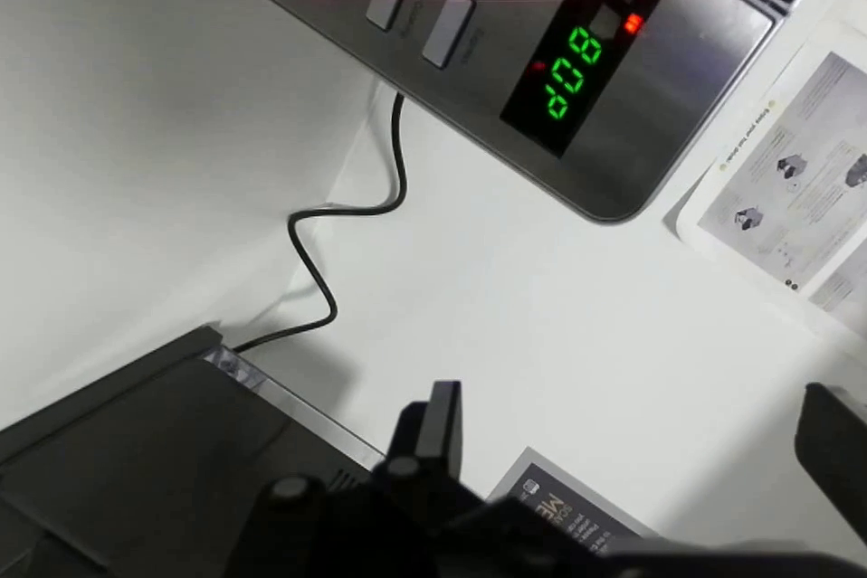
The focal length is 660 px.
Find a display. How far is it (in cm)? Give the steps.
Location: (592, 30)
Edges: (543, 37), (608, 79)
Span in pixels = √((608 - 543)² + (79 - 37)²) = 77 px
Actual span ≈ 2.3 cm
Distance from the camera = focal length × actual span / span in pixels = 660 × 2.3 / 77 = 19.7 cm
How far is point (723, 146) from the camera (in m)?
0.569
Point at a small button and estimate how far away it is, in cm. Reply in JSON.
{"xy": [435, 48], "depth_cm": 21.0}
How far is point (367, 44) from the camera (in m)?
0.217
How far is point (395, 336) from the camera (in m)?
0.772
